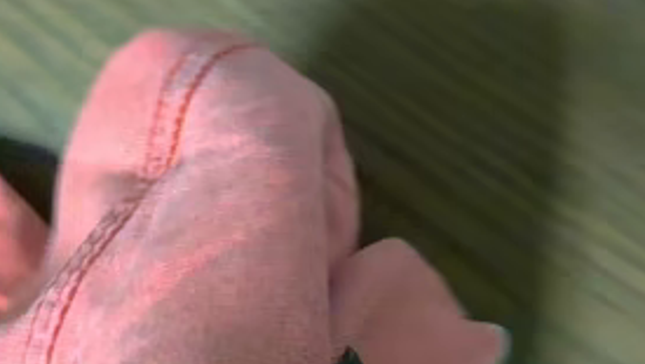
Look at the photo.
Looking through the camera, the spot at (608,163) is about 25 centimeters away.
Measured point to point, the spot at (580,149) and the spot at (456,207) are 4 centimeters apart.
The estimated distance from the spot at (357,106) to the spot at (587,127) is 7 centimeters.
The actual distance between the spot at (484,132) and the spot at (608,163) is close to 4 centimeters.
The spot at (423,174) lies at roughly 25 centimeters from the camera.
The spot at (580,149) appears at a camera distance of 25 centimeters.
As far as I can tell, the spot at (484,132) is 25 centimeters from the camera.
